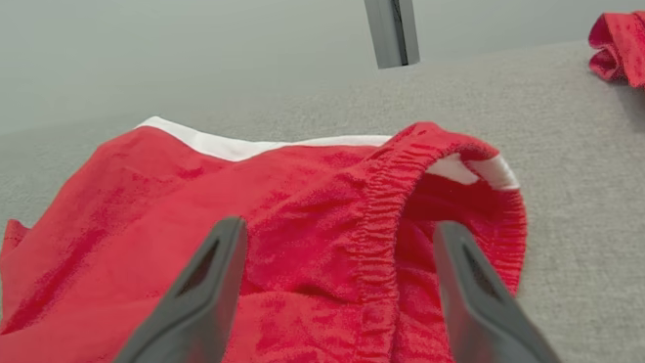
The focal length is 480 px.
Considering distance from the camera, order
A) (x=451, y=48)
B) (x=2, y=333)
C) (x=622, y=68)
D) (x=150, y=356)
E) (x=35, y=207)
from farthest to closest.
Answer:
1. (x=451, y=48)
2. (x=35, y=207)
3. (x=622, y=68)
4. (x=2, y=333)
5. (x=150, y=356)

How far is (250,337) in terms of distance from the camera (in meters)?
0.163

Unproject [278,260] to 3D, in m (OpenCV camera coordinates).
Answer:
(-0.017, 0.030, 0.183)

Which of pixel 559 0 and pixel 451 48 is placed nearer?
pixel 559 0

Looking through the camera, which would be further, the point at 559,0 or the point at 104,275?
the point at 559,0

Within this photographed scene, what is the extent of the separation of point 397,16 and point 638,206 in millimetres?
542

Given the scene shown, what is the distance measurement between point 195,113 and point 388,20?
367mm

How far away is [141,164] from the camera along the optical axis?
0.298 metres

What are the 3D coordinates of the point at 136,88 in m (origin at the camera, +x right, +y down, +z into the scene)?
(-0.320, -0.160, 0.838)

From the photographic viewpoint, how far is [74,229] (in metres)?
0.261

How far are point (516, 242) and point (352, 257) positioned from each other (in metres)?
0.071

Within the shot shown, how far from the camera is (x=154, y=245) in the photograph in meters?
0.249

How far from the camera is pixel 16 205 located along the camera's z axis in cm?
35.5

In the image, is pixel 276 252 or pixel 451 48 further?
pixel 451 48

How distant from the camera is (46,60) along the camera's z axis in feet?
2.779

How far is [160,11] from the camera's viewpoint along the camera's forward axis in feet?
2.438

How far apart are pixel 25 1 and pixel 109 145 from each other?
653mm

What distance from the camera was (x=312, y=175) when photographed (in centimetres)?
24.7

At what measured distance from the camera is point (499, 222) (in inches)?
7.47

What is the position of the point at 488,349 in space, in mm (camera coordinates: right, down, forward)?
(26, 27, 73)

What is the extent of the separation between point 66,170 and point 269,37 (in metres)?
0.419

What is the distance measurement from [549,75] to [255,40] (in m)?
0.509

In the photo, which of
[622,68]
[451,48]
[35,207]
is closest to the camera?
[622,68]
